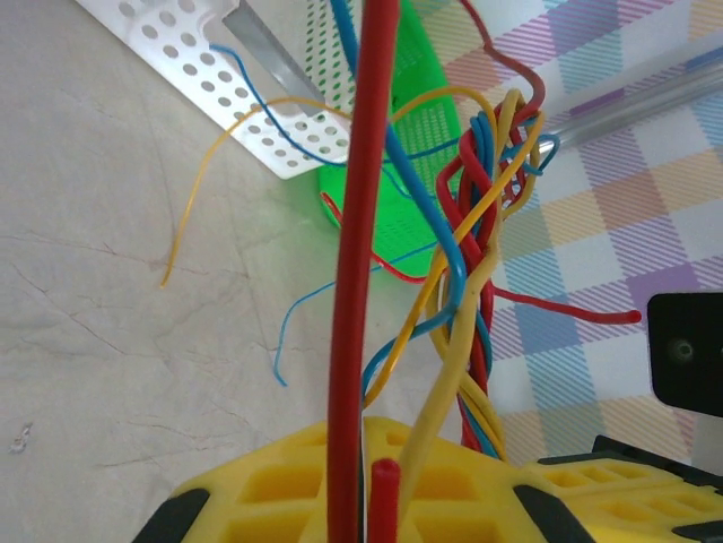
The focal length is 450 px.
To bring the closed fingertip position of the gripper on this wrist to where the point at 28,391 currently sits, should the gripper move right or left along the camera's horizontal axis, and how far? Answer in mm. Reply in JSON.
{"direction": "left", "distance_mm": 129}

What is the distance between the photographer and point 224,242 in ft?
0.961

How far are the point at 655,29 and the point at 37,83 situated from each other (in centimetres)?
79.6

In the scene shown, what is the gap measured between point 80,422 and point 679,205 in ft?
2.704

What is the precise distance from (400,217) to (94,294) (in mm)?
245

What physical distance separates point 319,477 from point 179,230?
224mm

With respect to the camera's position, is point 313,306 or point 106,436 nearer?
point 106,436

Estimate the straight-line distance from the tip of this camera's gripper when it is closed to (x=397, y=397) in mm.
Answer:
370

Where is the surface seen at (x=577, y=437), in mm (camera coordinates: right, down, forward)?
(329, 242, 649)

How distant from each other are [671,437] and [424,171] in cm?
49.3

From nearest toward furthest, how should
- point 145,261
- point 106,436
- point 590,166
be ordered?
1. point 106,436
2. point 145,261
3. point 590,166

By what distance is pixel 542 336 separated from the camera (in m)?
0.727

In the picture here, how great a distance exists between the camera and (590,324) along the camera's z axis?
0.697 meters

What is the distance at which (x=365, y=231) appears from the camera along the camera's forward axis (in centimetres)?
6.1

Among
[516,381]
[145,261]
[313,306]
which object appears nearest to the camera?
[145,261]

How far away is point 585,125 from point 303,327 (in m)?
0.706

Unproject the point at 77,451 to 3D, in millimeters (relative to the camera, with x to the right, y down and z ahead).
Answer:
(-115, 74, 181)

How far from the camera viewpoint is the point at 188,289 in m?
0.255

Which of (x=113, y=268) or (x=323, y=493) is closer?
(x=323, y=493)

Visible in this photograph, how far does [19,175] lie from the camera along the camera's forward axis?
0.192 metres

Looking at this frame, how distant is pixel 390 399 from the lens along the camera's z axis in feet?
1.425

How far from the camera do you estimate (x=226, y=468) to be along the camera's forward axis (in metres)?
0.069

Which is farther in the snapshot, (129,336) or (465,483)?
(129,336)

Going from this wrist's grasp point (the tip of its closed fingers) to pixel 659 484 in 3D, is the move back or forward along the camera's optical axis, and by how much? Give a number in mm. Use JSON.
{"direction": "forward", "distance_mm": 29}

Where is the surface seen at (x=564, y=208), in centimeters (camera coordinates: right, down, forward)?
(37.3, -11.4, 78.6)

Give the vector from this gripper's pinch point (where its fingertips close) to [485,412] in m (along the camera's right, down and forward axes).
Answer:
(0.031, -0.001, 0.015)

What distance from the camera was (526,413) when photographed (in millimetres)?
696
